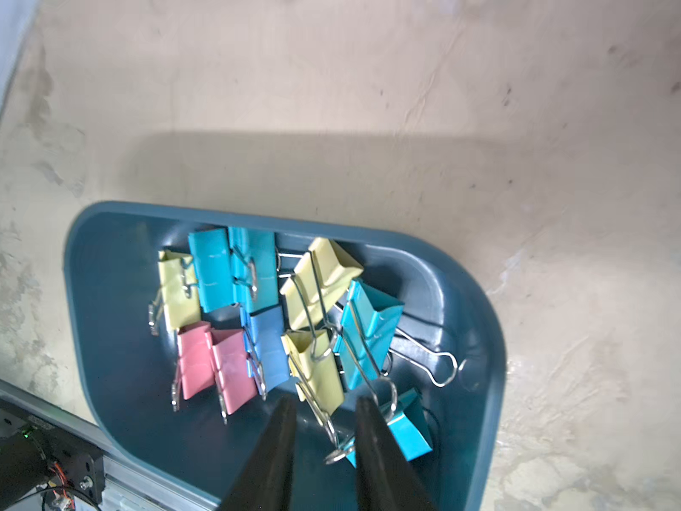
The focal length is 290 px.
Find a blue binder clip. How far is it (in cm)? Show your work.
Position in the image: (263, 325)
Opposite edges: (261, 311), (270, 389)
Apparent span = √((270 − 261)² + (389 − 311)²) = 79 px
Physical span ≈ 5.4 cm
Distance from the camera = focal length × physical span ÷ apparent span = 290 × 5.4 ÷ 79 = 19.8 cm
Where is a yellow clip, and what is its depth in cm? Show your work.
Position in the image: (336, 268)
Opposite edges: (287, 316), (343, 249)
Apparent span = √((343 − 287)² + (316 − 249)²) = 87 px
Physical span ≈ 5.7 cm
Distance from the camera = focal length × physical span ÷ apparent span = 290 × 5.7 ÷ 87 = 19.0 cm
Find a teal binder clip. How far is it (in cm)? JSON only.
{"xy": [209, 242], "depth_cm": 19.7}
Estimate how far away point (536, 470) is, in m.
0.174
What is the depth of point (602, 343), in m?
0.151
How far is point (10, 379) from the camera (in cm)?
36.9
